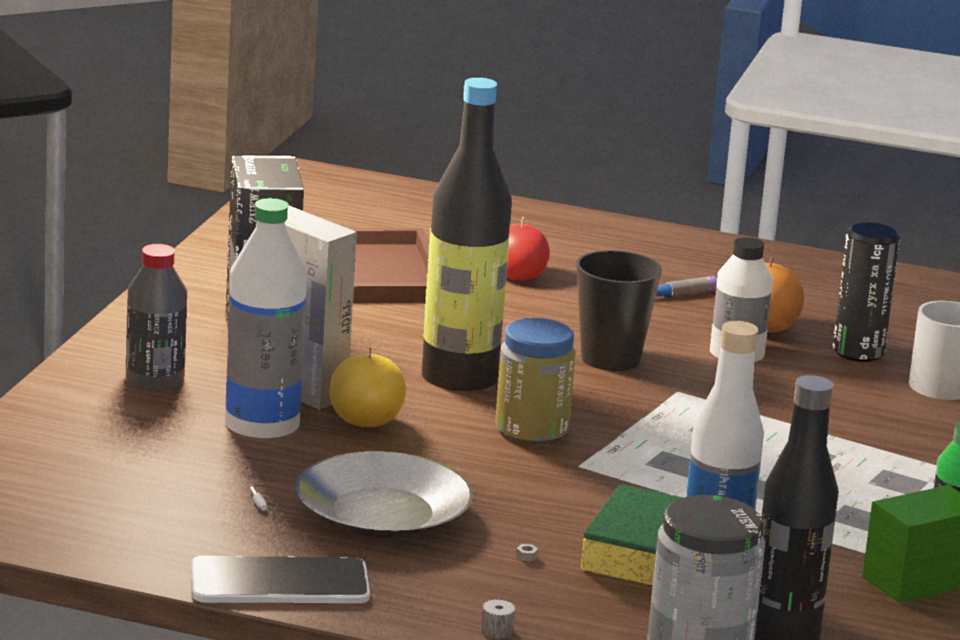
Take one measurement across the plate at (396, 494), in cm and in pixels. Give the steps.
True size ≈ 15.5 cm
Opposite edges: (296, 489), (471, 499)
Size in pixels = √((471 − 296)² + (499 − 489)²) = 175 px
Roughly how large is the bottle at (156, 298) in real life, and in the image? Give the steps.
True size ≈ 14.0 cm
Opposite edges: (154, 390), (158, 244)
Size in pixels = √((158 − 154)² + (390 − 244)²) = 146 px
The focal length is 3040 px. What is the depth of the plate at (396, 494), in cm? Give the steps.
Depth = focal length × true size ÷ size in pixels = 3040 × 15.5 ÷ 175 = 269.3 cm
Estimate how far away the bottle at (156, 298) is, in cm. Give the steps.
Depth = focal length × true size ÷ size in pixels = 3040 × 14.0 ÷ 146 = 291.5 cm
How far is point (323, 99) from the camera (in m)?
5.941
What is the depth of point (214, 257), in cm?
320.9
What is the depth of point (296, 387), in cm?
280.9
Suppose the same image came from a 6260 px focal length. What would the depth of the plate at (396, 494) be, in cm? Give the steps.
Depth = focal length × true size ÷ size in pixels = 6260 × 15.5 ÷ 175 = 554.5 cm
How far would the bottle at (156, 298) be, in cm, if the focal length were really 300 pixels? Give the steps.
Depth = focal length × true size ÷ size in pixels = 300 × 14.0 ÷ 146 = 28.8 cm
